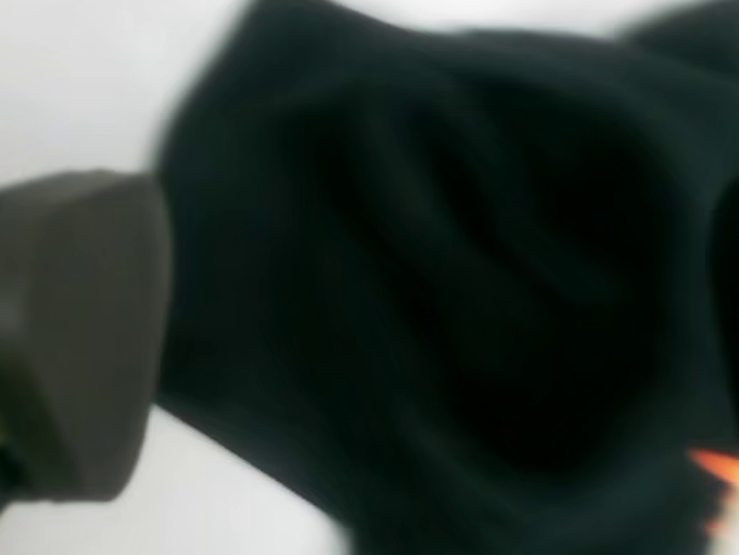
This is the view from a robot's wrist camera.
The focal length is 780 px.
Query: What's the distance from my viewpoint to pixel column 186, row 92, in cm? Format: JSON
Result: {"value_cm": 31.1}
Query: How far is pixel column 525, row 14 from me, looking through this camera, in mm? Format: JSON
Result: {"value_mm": 291}
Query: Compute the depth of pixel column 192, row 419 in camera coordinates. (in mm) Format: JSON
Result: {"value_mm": 276}
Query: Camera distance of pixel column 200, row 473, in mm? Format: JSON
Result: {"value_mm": 273}
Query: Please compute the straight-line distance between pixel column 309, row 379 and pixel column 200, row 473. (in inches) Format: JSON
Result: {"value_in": 2.0}
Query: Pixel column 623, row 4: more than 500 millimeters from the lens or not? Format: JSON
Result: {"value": false}
